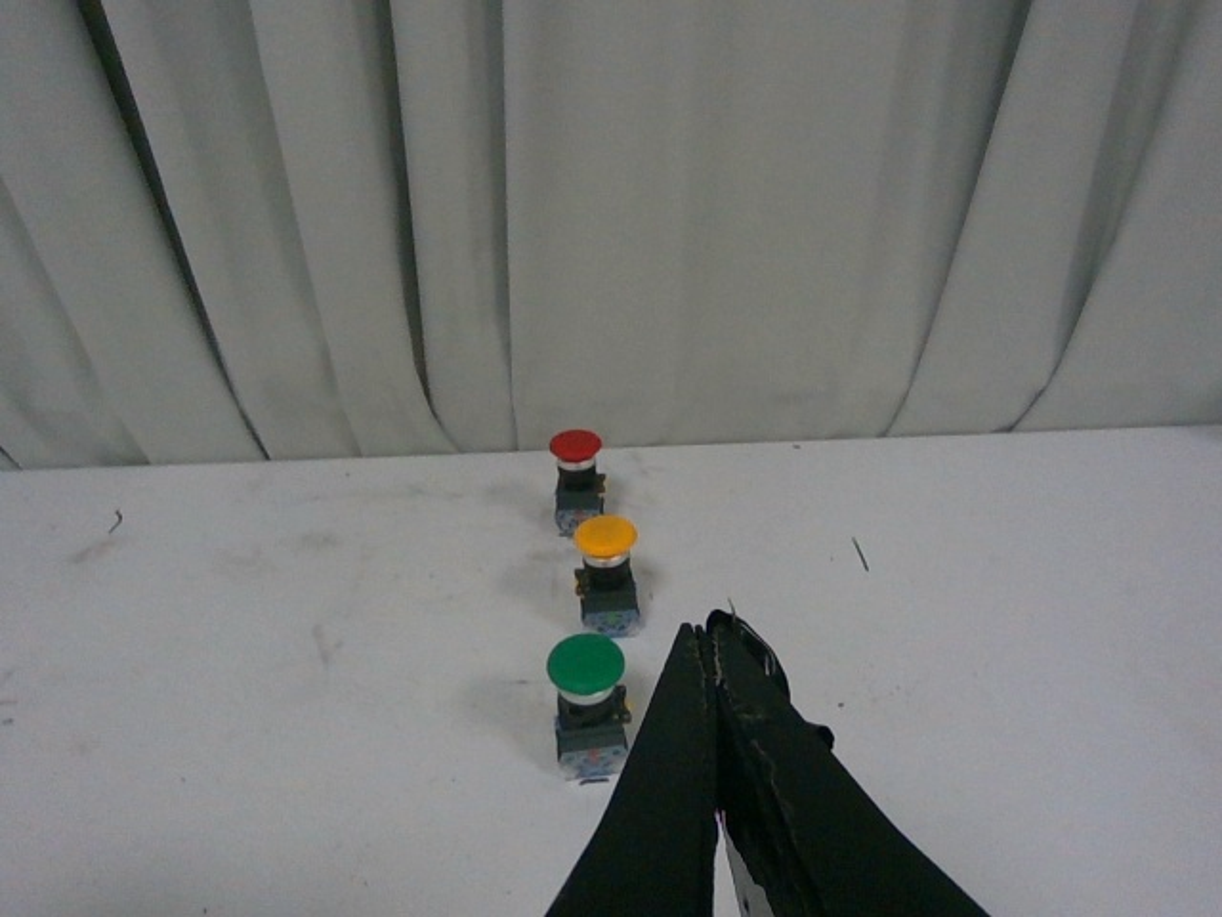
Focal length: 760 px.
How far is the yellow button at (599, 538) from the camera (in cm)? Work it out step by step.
Actual span ≈ 3.7 cm
Edges: (577, 546), (634, 527)
Span in pixels = √((634 - 577)² + (546 - 527)²) = 60 px
Depth = focal length × actual span / span in pixels = 760 × 3.7 / 60 = 46.9 cm
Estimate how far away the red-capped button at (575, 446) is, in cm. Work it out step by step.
Actual span ≈ 3.6 cm
Edges: (550, 446), (600, 446)
Span in pixels = 600 - 550 = 50 px
Depth = focal length × actual span / span in pixels = 760 × 3.6 / 50 = 54.7 cm
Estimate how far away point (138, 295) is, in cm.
58.1
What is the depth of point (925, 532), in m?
0.57
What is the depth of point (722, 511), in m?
0.60
